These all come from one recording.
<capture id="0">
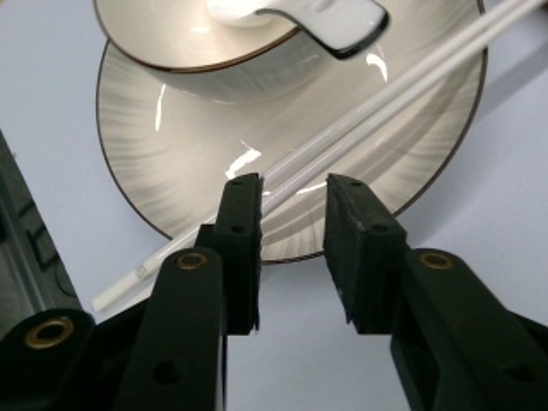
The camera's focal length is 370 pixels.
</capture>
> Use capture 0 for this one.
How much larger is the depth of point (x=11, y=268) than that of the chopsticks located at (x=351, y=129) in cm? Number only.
84
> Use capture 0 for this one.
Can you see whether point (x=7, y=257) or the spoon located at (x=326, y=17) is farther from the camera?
point (x=7, y=257)
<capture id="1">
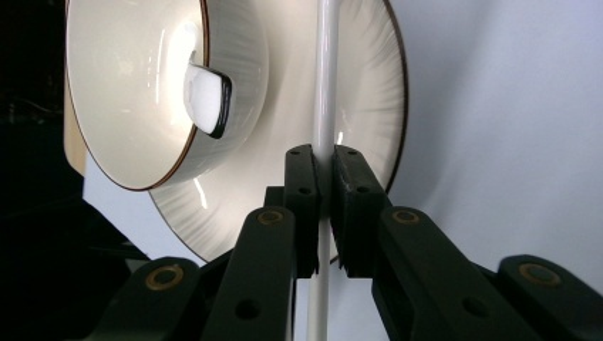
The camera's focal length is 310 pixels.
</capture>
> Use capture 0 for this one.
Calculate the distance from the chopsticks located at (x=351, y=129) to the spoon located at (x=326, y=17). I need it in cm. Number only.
5
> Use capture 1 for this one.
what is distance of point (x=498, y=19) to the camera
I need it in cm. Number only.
12
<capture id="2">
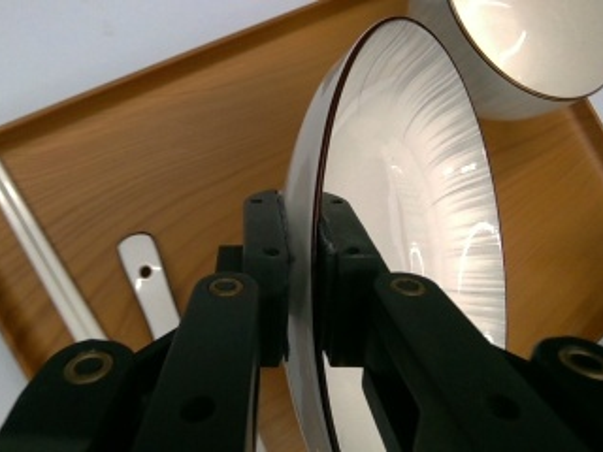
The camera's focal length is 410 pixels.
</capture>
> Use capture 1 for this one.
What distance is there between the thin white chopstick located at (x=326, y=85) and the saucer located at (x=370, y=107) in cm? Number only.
5
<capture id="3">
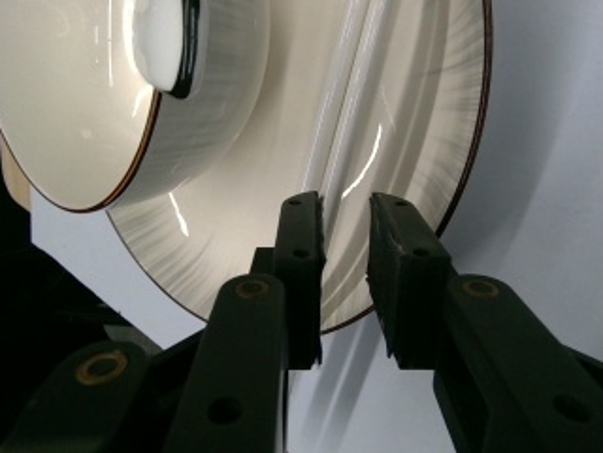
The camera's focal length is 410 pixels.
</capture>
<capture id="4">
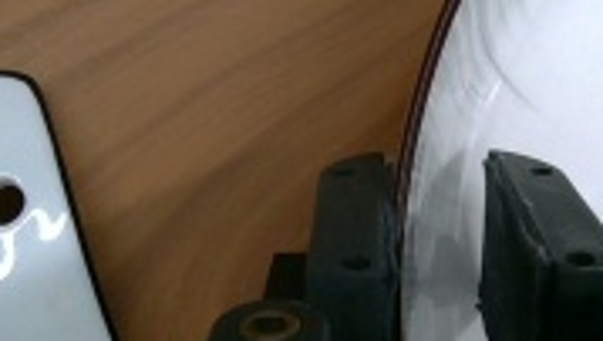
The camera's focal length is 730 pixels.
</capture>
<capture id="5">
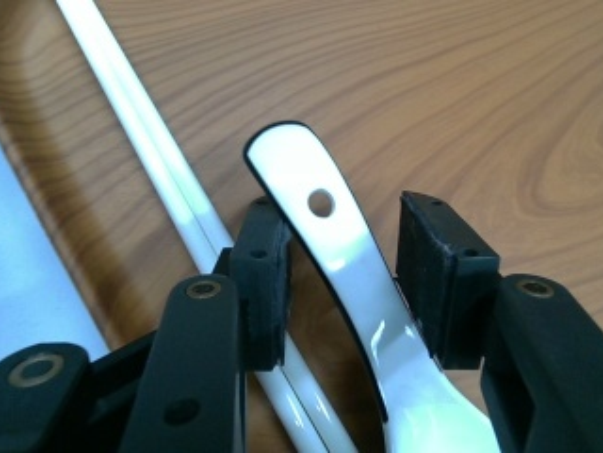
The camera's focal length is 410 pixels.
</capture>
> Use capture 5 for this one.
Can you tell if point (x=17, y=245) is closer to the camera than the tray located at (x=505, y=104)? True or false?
True.
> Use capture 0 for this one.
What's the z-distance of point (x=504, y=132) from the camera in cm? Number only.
16
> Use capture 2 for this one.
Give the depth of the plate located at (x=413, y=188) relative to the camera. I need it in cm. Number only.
19
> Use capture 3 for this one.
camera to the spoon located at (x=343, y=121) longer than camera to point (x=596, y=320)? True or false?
True.
